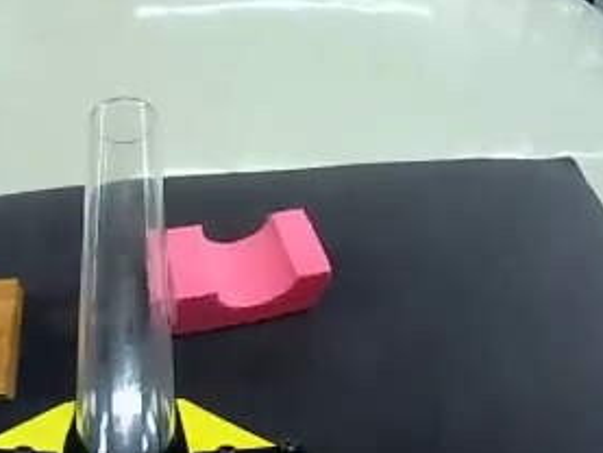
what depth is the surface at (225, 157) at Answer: 151.6 cm
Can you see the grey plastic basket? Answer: no
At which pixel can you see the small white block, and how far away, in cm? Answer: small white block not found
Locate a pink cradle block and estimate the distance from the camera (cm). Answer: (238, 271), 23.2 cm
